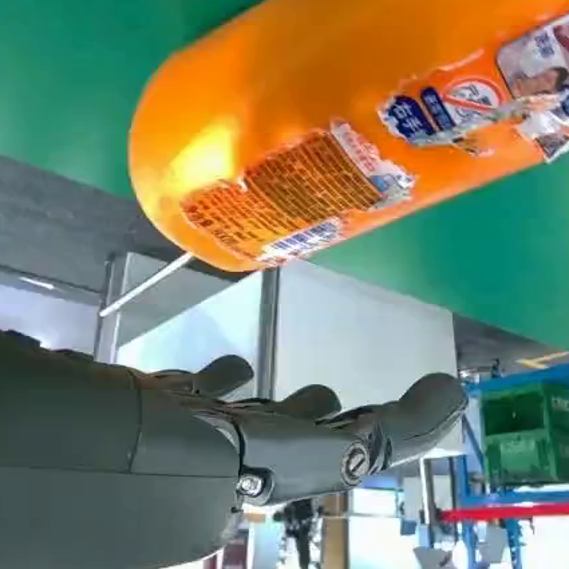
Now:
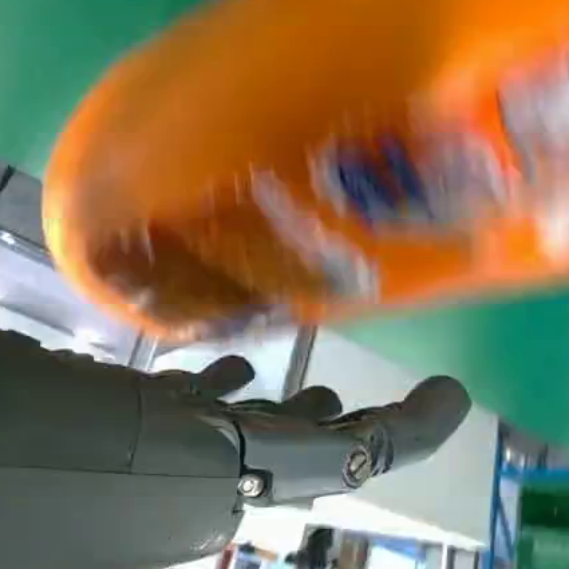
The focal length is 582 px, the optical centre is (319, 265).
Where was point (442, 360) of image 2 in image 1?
[417, 278]
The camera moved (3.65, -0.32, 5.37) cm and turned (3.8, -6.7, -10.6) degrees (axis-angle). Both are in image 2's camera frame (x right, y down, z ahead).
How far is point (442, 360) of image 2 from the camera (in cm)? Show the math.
Same point in image 1: (417, 278)
Lens distortion: small
Without the rotation = (417, 278) rotated by (-3.8, 6.7, 10.6) degrees = (481, 342)
Shift in x = 481 - 442 = 39 px
Pixels from centre = 481 - 319 = 162 px
Depth = (focal length · move right - pixels from centre · move ahead) / shift = (582 · 3.65 - 162 · 5.37) / 39 = (2124.3 - 869.94) / 39 = 1254.36 / 39 = 32.2 cm
